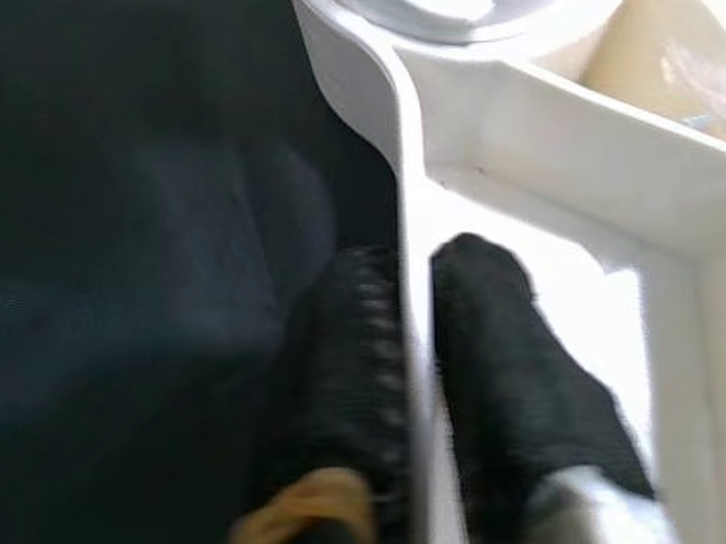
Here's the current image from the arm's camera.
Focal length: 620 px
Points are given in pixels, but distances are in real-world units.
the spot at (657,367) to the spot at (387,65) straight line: 10.0 cm
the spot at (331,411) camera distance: 6.1 cm
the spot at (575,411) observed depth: 6.0 cm
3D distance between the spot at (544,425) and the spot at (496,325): 1.3 cm
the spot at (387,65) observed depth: 11.4 cm
